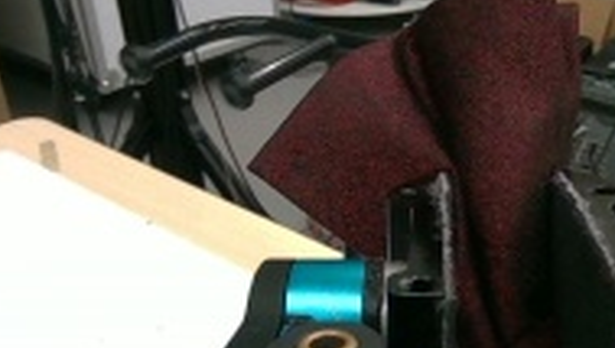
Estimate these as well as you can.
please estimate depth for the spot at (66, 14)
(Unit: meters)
1.234 m from the camera.
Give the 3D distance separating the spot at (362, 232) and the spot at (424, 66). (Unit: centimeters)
Around 2.7 cm.
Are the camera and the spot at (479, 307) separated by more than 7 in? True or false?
False
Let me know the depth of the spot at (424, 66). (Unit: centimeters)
The camera is 10.6 cm from the spot at (424, 66).
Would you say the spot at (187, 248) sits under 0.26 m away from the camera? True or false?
False
